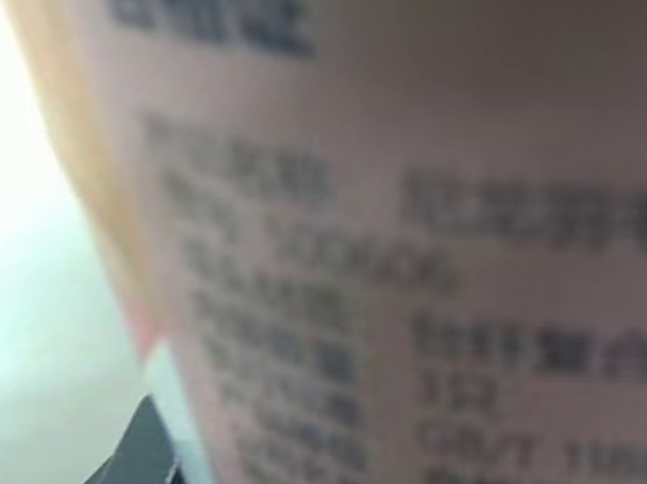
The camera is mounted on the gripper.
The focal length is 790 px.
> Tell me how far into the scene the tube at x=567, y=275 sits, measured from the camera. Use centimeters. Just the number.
4.3
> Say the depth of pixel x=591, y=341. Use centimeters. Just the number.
4.3
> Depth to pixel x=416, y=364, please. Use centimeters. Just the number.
4.7
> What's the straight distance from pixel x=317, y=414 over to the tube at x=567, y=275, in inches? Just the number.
0.7
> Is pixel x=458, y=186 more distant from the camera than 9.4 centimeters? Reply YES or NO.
NO
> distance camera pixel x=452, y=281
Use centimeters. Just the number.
4.4
